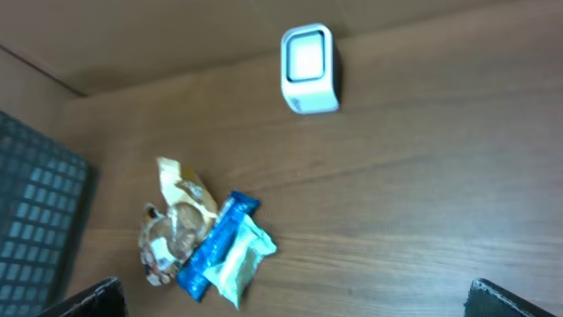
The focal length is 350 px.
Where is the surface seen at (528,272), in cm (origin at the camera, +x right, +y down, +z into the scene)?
(28.8, 13.2, 39.0)

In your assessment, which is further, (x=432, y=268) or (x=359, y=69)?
(x=359, y=69)

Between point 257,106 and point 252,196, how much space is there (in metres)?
0.187

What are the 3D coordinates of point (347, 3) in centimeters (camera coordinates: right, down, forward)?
(11.4, -26.5, 60.3)

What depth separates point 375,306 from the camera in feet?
1.482

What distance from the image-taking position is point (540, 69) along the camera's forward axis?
47.6 cm

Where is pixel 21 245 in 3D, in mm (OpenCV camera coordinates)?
(-486, 162, 662)

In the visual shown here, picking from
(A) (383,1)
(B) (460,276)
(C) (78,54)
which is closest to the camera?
(B) (460,276)

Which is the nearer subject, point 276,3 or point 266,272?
point 266,272

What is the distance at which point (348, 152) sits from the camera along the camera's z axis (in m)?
0.563

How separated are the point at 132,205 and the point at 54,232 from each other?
158 mm

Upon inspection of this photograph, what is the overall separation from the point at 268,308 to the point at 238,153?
0.942ft

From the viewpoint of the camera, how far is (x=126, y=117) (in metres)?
0.889

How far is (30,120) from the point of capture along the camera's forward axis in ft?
3.364

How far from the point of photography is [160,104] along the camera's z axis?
84.8cm

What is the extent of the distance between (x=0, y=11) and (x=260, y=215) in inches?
29.18

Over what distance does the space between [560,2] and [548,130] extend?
0.689ft

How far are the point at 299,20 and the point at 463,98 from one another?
0.323 metres

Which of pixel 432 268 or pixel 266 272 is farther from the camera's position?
pixel 266 272

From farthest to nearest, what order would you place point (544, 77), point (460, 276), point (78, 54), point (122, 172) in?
1. point (78, 54)
2. point (122, 172)
3. point (544, 77)
4. point (460, 276)

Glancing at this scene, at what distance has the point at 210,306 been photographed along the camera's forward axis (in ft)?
1.855

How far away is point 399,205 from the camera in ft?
1.610

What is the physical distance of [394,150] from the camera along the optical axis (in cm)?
52.7
